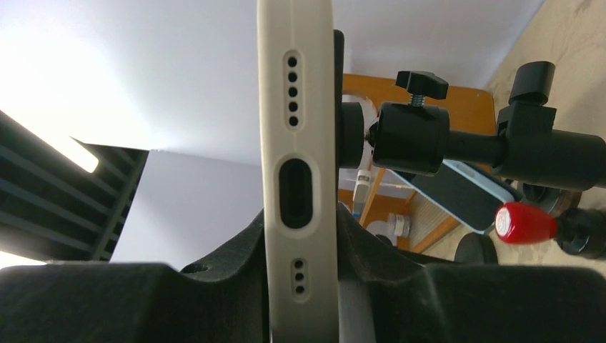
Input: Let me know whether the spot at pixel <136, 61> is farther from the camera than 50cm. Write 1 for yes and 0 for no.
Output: 1
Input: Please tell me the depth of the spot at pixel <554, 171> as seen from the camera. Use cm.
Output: 21.4cm
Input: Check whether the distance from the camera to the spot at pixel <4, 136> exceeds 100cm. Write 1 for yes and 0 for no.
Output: 1
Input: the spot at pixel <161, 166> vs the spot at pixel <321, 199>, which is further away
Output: the spot at pixel <161, 166>
